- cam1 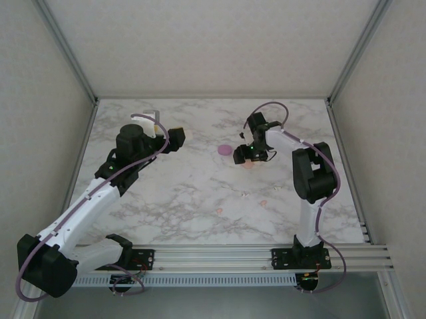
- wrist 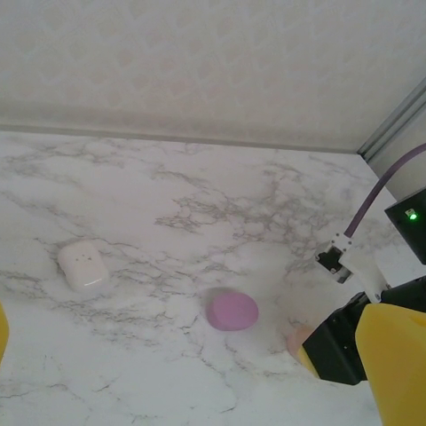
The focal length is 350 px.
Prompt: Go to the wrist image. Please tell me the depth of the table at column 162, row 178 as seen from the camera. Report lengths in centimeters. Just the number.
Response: 53.6

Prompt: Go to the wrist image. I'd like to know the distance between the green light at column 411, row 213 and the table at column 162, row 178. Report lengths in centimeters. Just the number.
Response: 33.4

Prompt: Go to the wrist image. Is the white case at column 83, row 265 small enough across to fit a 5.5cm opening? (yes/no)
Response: yes

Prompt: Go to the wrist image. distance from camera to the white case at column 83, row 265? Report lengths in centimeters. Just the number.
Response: 37.7

